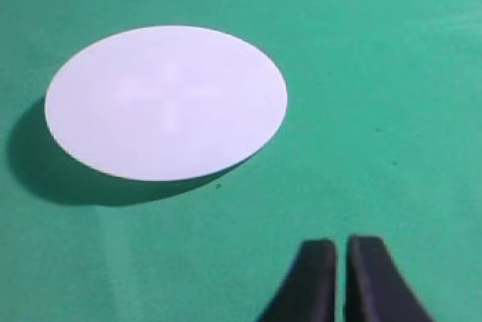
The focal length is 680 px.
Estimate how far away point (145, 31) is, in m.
0.353
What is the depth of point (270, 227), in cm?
26.6
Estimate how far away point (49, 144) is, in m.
0.304
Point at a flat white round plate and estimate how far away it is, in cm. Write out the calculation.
Position in the image: (165, 101)
Opposite edges: (44, 102), (286, 102)
Span in pixels = 286 − 44 = 242 px
Actual span ≈ 10.9 cm
Distance = focal length × actual span ÷ span in pixels = 680 × 10.9 ÷ 242 = 30.6 cm
